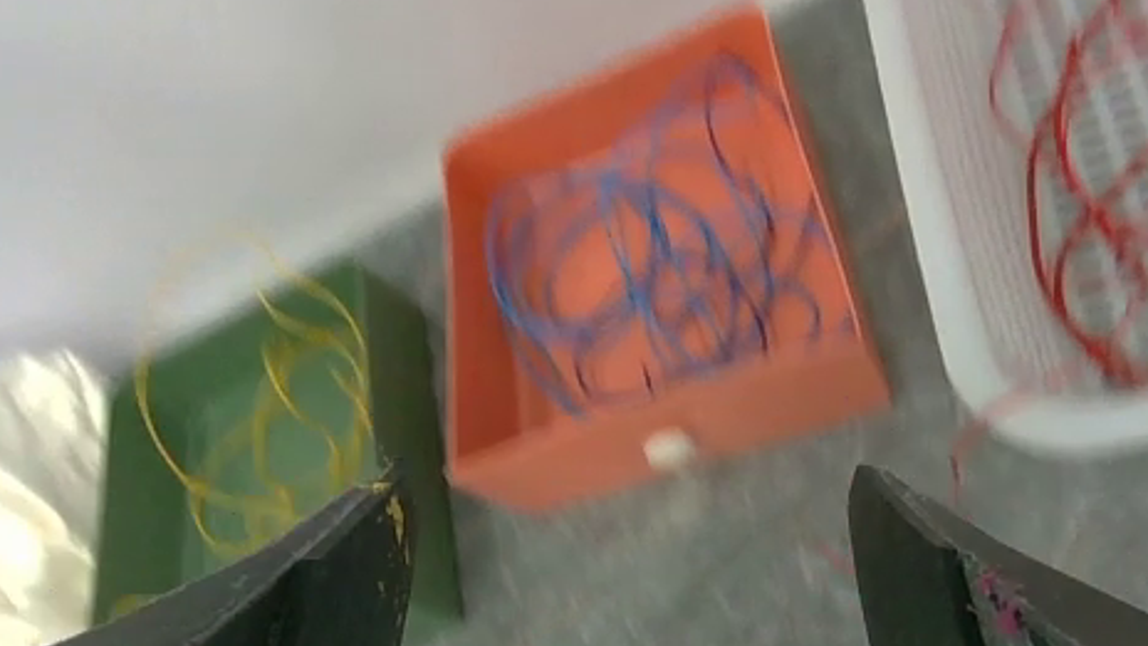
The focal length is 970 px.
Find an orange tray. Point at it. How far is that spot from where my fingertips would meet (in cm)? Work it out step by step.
Where the fingertips would meet: pixel (633, 494), depth ≈ 14.9 cm
Orange tray: pixel (520, 454), depth ≈ 40.2 cm
Ahead = object depth − fingertip depth = 40.2 − 14.9 = 25.3 cm
Right of the fingertips ≈ -5.0 cm
Down from the fingertips ≈ 1.9 cm
Straight-line distance = √(ahead² + right² + down²) = √(25.3² + (-5.0)² + 1.9²) = 25.9 cm
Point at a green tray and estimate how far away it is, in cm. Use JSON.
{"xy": [209, 382], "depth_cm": 57.6}
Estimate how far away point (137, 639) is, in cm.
8.5
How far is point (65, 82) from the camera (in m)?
0.499
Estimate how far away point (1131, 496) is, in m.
0.354
